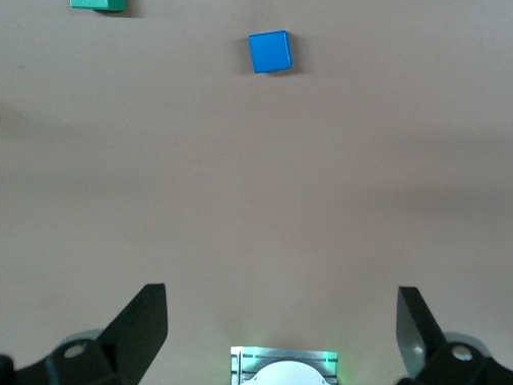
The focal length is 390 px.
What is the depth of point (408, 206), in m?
0.630
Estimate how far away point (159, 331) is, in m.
0.142
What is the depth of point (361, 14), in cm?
54.7
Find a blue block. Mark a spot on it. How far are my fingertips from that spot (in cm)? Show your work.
Where the fingertips would meet: pixel (286, 296), depth ≈ 16.4 cm
Blue block: pixel (270, 47), depth ≈ 51.1 cm
Forward = object depth - fingertip depth = 51.1 - 16.4 = 34.7 cm
Right of the fingertips ≈ -4.3 cm
Down from the fingertips ≈ -19.7 cm
Distance = sqrt(forward^2 + right^2 + down^2) = sqrt(34.7^2 + (-4.3)^2 + (-19.7)^2) = 40.1 cm
